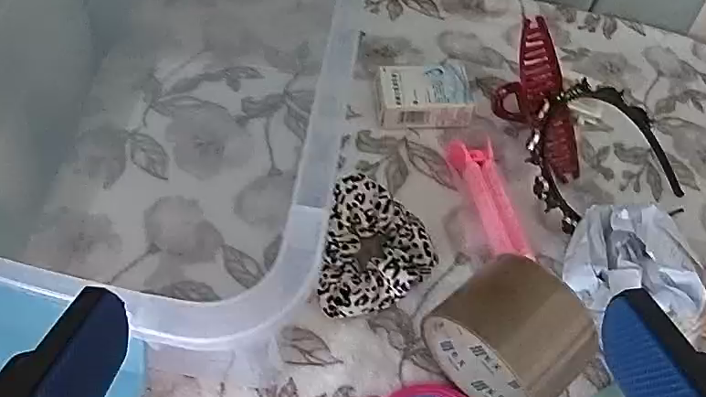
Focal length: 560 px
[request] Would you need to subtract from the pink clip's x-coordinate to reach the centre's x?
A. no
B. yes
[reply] B
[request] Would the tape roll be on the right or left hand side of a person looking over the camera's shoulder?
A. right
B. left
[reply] A
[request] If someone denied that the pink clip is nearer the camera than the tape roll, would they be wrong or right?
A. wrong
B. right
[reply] B
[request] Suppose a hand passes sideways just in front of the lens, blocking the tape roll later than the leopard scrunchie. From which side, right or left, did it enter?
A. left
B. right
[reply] A
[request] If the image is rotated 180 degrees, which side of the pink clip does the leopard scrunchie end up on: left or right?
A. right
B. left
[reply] A
